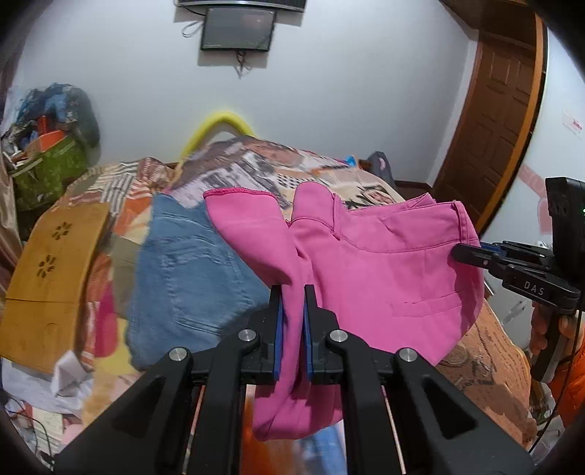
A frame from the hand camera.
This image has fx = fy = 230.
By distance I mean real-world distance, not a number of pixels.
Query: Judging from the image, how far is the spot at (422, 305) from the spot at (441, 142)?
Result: About 94.8 in
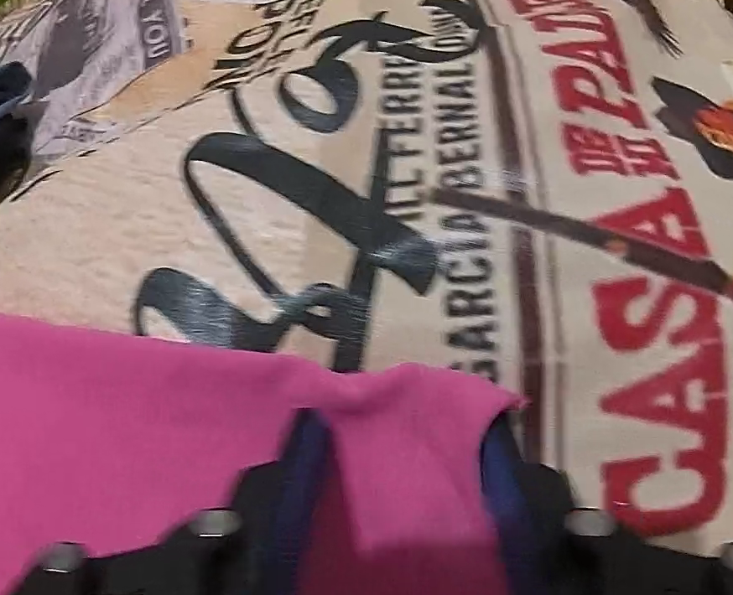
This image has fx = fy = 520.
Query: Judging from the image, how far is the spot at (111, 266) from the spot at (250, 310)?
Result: About 1.9 in
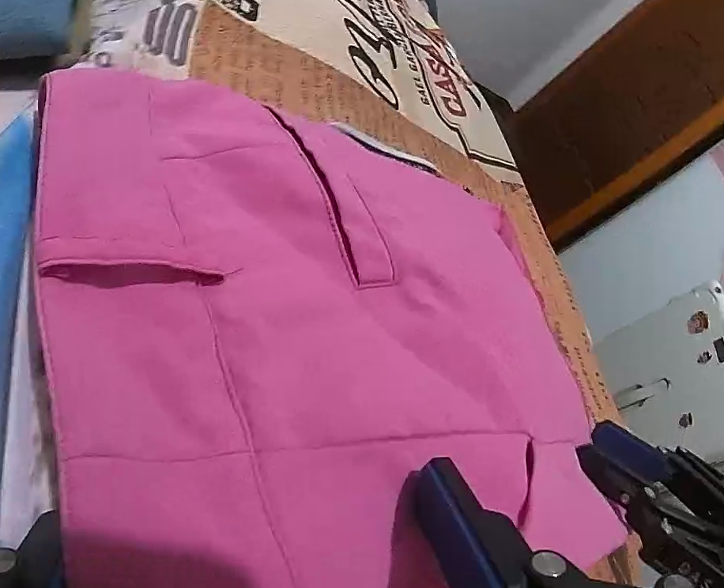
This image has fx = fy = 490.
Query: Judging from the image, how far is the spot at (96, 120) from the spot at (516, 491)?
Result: About 7.2 in
